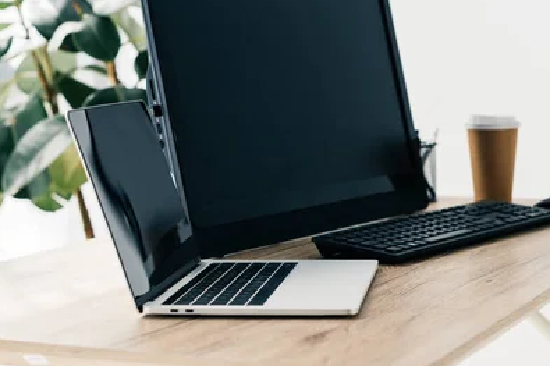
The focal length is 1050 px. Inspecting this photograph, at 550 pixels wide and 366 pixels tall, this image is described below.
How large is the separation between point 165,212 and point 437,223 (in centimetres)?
44

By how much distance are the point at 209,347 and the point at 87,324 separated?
6.3 inches

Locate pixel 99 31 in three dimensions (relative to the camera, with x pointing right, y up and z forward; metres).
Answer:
(-0.34, 0.29, 2.03)

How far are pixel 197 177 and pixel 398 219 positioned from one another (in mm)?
345

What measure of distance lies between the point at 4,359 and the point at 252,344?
0.22 m

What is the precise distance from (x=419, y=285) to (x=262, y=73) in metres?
0.44

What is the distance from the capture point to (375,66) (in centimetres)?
162

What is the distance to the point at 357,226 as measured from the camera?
1.52 metres

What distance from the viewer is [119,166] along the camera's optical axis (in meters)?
1.07

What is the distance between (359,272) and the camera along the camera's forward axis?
1.12 m

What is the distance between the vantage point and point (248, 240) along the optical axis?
1.33 m

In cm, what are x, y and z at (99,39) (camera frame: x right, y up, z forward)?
(-34, 28, 203)

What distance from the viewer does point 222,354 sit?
0.82m

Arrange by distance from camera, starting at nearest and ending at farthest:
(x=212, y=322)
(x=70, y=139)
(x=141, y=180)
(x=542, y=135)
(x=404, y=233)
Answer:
1. (x=212, y=322)
2. (x=141, y=180)
3. (x=404, y=233)
4. (x=70, y=139)
5. (x=542, y=135)

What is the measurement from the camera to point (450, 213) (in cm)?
151

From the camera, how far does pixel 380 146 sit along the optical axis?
5.20ft

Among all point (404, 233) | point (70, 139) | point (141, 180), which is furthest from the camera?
point (70, 139)

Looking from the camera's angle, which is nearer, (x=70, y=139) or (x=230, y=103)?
(x=230, y=103)

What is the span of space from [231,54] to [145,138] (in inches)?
8.8

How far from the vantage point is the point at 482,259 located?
1.24 metres

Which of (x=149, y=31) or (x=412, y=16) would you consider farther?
(x=412, y=16)

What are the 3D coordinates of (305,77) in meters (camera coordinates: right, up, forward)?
(0.04, 0.15, 1.47)

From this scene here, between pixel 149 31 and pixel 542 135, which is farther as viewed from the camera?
pixel 542 135
